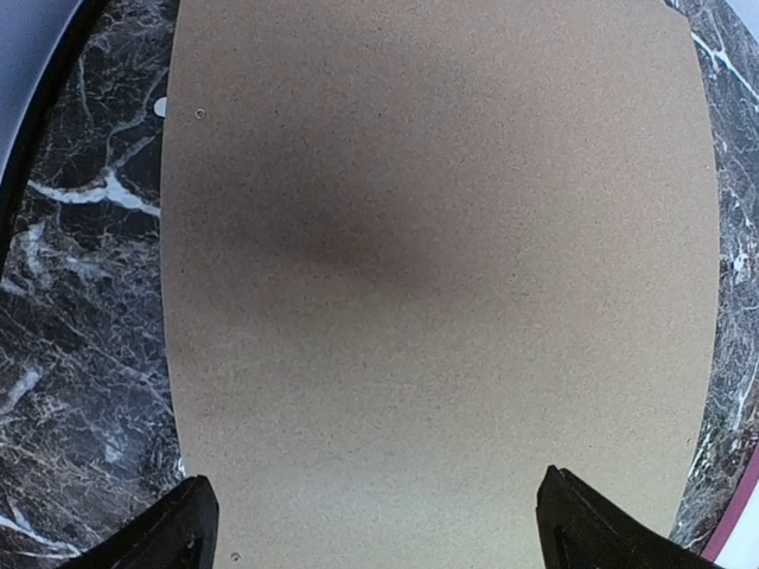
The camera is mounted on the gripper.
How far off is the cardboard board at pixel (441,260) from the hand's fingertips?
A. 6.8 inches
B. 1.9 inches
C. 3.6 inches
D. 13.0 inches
C
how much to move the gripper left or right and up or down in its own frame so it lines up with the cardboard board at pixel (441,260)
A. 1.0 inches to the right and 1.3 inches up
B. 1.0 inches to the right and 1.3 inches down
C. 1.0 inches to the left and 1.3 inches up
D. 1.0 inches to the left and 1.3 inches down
A
